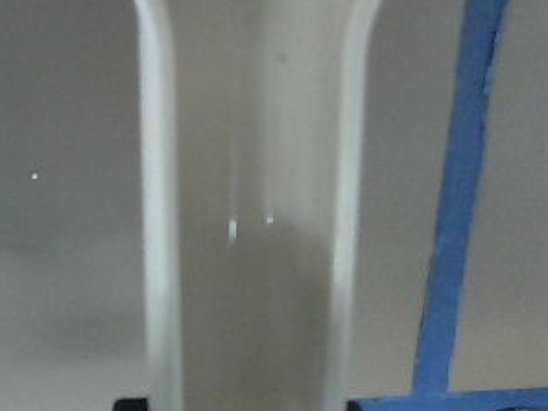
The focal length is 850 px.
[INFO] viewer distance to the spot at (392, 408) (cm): 25
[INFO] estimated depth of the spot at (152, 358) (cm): 14
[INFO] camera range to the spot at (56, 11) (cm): 19
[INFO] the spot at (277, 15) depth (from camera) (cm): 16
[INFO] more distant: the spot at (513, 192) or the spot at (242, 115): spot at (513, 192)
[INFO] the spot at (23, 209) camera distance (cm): 21
